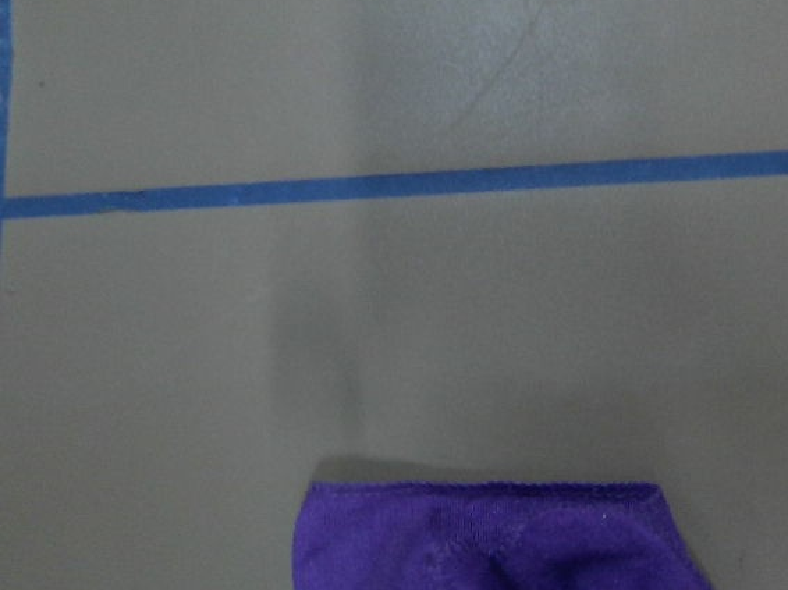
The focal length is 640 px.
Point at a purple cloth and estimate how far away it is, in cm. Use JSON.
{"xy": [397, 558], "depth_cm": 24.3}
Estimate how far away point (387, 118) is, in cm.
27.2
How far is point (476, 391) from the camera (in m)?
0.257
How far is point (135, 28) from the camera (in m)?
0.288
